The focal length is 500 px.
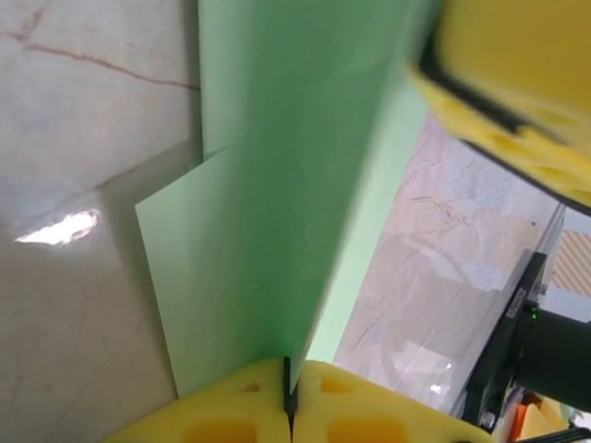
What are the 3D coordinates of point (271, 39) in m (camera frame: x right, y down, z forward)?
(-0.003, -0.024, 0.064)

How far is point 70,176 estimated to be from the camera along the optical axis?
2.03 inches

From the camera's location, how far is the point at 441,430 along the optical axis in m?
0.066

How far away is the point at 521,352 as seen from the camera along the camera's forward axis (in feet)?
1.222

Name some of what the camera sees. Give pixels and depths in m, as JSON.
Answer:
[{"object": "small bright glare", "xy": [59, 228], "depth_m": 0.052}]

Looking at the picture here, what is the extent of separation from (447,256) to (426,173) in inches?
2.22

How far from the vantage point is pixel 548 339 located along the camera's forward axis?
369 millimetres

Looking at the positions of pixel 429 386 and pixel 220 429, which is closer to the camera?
pixel 220 429

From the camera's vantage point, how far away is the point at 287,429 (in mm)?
67

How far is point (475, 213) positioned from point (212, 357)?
0.538 feet

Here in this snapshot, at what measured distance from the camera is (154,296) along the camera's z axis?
67 mm

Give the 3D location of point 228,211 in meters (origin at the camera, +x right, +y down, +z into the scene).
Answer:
(-0.010, -0.001, 0.071)

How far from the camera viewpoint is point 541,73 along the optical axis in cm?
5.0

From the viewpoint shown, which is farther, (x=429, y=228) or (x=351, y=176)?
(x=429, y=228)

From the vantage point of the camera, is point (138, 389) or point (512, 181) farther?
point (512, 181)

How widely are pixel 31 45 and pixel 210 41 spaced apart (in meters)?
0.022

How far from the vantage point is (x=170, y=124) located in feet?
0.200
